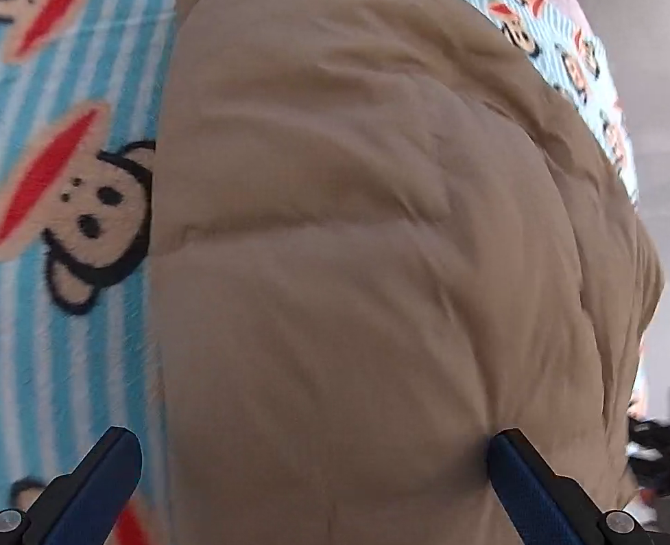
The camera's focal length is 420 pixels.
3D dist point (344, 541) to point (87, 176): 0.164 m.
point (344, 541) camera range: 0.089 m.
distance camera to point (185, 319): 0.107 m.
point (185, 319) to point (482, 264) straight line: 0.079 m.
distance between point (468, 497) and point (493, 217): 0.077 m.
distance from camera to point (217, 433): 0.097 m.
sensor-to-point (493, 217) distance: 0.112 m.
